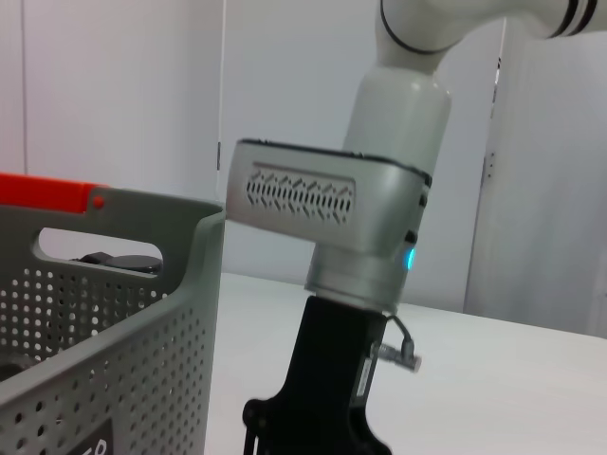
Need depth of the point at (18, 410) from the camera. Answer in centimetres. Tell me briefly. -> The distance from the camera to the point at (18, 410) is 21.0 cm.
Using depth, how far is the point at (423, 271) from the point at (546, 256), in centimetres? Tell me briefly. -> A string stretched from the point at (423, 271) to the point at (546, 256) would measure 17.6 cm.
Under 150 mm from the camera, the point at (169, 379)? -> no
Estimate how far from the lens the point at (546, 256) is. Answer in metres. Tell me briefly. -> Along the camera's viewing axis, the point at (546, 256) is 0.840 m out.
